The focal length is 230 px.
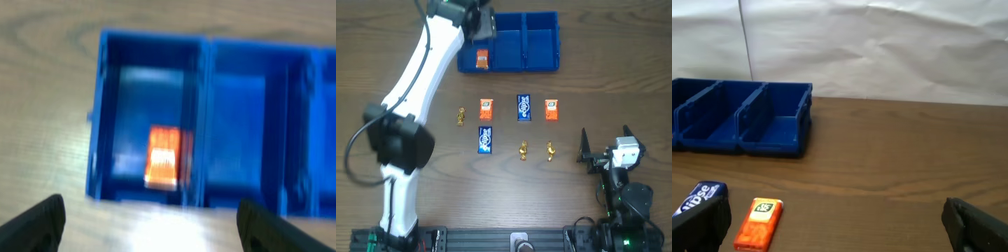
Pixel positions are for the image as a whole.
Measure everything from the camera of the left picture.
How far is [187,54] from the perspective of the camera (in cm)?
25.0

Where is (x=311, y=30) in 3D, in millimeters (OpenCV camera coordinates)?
(196, -131, 330)

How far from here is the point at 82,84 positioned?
287 mm

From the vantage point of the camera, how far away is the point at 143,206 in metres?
0.28

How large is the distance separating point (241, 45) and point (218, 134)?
11.3cm

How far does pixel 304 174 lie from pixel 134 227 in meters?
0.19

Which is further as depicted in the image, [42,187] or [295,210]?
[42,187]

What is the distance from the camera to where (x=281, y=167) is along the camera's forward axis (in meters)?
0.25

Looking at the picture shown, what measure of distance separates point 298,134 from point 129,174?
189mm

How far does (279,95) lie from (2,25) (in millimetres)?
363

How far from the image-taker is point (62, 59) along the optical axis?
28.8 cm

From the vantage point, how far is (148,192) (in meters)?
0.26

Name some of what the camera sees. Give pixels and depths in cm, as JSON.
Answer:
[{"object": "sorted orange candy", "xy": [164, 157], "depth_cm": 25.5}]

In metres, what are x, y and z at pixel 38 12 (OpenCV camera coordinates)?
(-0.176, -0.154, 0.291)

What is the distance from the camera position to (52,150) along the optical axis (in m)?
0.27

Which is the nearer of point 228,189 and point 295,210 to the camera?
point 295,210

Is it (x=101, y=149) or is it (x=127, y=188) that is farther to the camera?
(x=127, y=188)

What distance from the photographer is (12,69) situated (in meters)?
0.28
